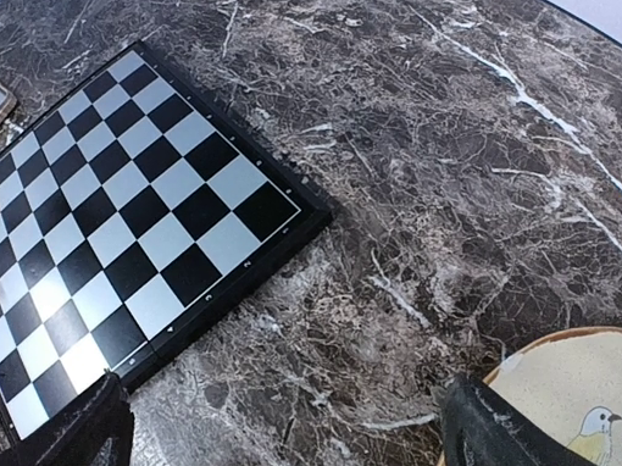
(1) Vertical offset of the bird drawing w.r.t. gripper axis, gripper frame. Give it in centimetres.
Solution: 11.6 down
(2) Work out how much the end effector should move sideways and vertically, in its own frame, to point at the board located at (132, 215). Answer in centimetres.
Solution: 11.1 to the left; 5.4 down
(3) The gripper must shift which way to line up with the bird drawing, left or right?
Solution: right
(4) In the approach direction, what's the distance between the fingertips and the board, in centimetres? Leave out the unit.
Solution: 18.8
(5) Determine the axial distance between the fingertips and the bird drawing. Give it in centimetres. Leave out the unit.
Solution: 2.3
